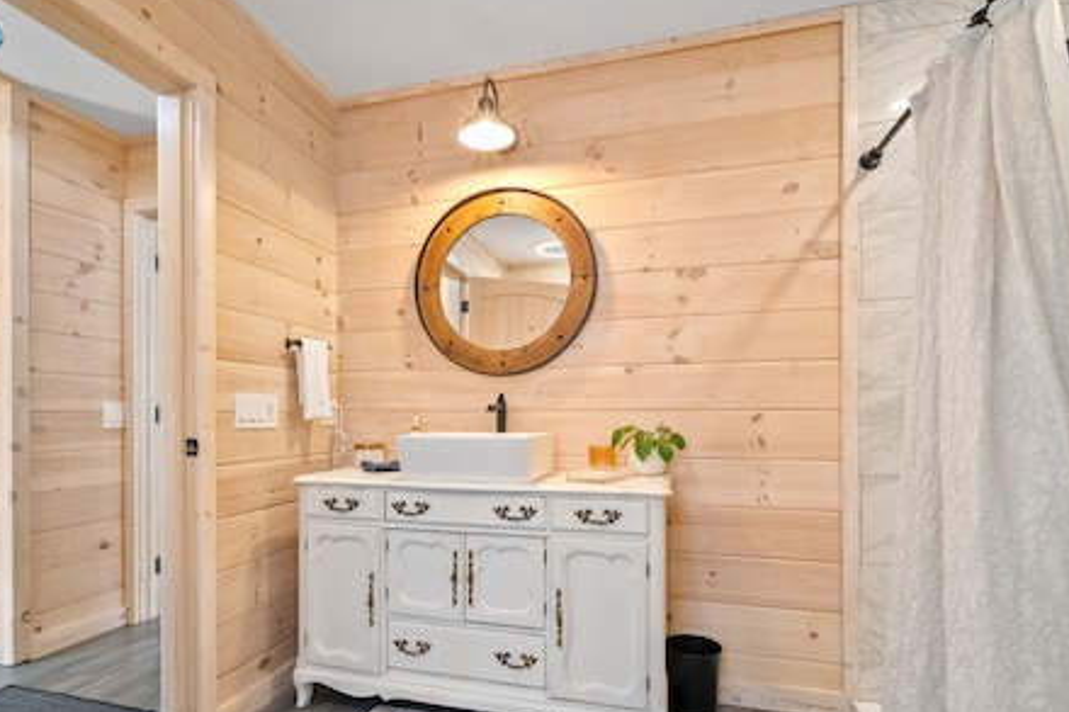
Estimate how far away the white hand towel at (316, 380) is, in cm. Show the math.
Edges: (310, 338), (317, 421)
True size ≈ 33.7 cm
Apparent size = sqrt((317 - 310)^2 + (421 - 338)^2) = 83 px
Focal length ≈ 590 px
Depth = focal length * true size / apparent size = 590 * 33.7 / 83 = 239.6 cm
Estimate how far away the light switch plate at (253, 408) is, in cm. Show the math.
Edges: (233, 411), (280, 411)
True size ≈ 17.7 cm
Apparent size = 280 - 233 = 47 px
Depth = focal length * true size / apparent size = 590 * 17.7 / 47 = 222.2 cm
